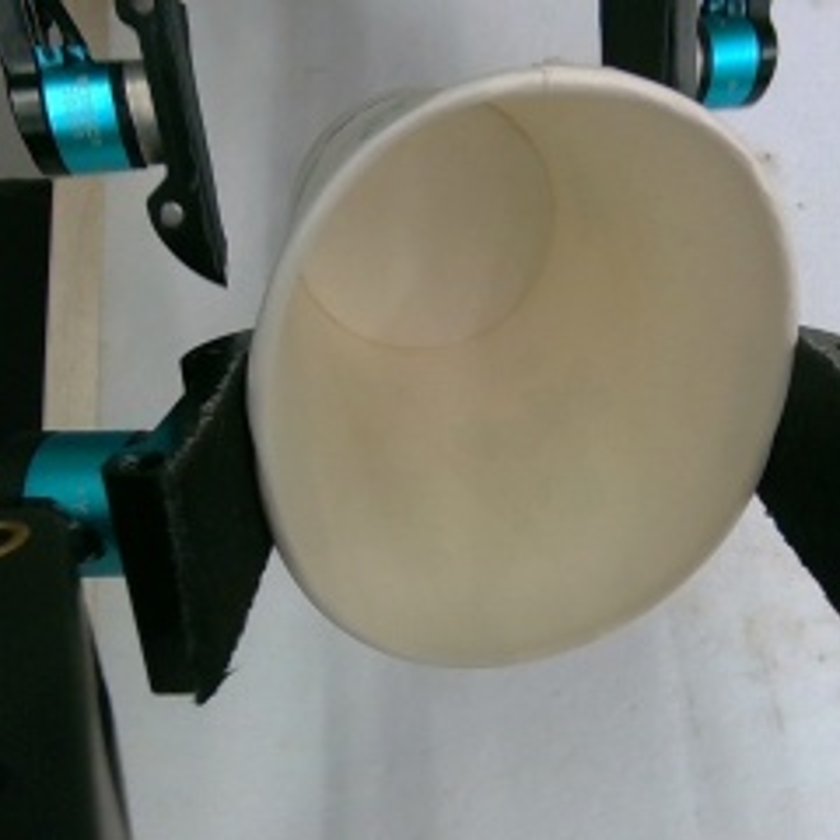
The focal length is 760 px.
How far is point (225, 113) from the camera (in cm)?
22.8
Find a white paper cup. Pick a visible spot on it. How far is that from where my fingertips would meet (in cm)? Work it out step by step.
Where the fingertips would meet: at (521, 463), depth ≈ 11.2 cm
White paper cup: at (519, 358), depth ≈ 13.8 cm
Forward = object depth − fingertip depth = 13.8 − 11.2 = 2.6 cm
Right of the fingertips ≈ 0.2 cm
Down from the fingertips ≈ -1.7 cm
Distance = √(forward² + right² + down²) = √(2.6² + 0.2² + (-1.7)²) = 3.1 cm
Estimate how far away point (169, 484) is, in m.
0.070
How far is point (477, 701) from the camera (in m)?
0.184
